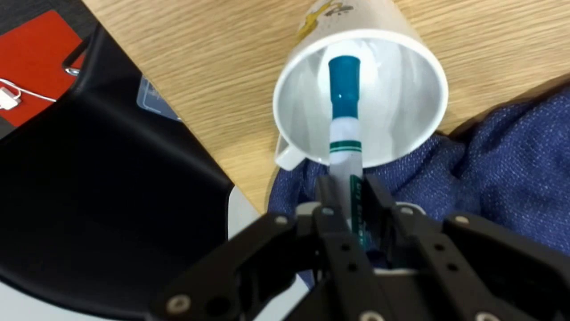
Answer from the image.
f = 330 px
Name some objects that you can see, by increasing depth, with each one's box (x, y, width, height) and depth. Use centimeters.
1. white mug: [273, 0, 175, 170]; 20.5 cm
2. dark blue cloth: [268, 87, 302, 168]; 28.1 cm
3. black chair: [0, 27, 233, 293]; 58.4 cm
4. red folder: [0, 10, 81, 116]; 112.4 cm

